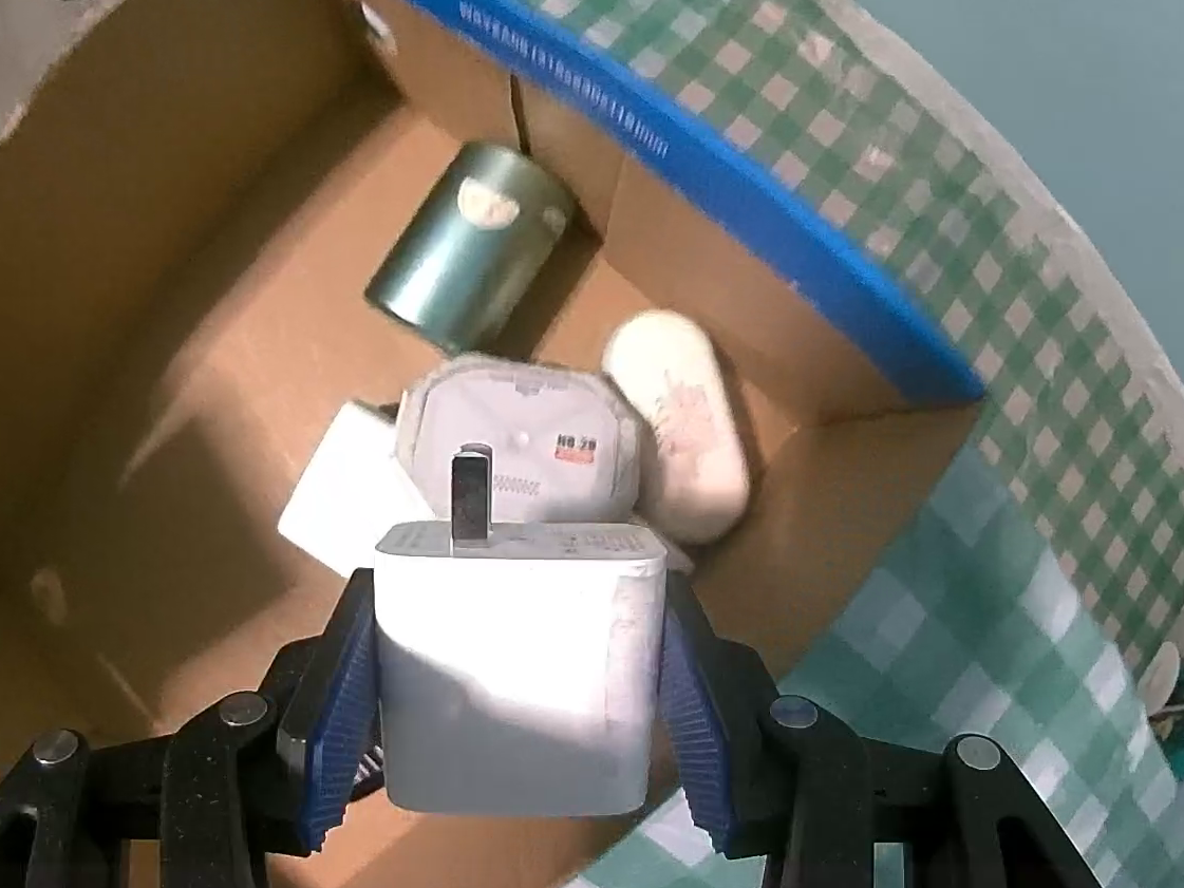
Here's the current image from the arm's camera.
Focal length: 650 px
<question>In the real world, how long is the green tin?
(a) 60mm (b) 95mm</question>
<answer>a</answer>
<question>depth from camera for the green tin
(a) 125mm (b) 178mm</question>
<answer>b</answer>
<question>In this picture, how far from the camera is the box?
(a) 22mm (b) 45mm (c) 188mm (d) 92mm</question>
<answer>c</answer>
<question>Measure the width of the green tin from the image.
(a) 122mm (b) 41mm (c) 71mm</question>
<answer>b</answer>
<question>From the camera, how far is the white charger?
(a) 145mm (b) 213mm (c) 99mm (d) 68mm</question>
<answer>c</answer>
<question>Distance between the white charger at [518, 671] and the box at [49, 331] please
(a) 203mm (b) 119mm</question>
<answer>a</answer>
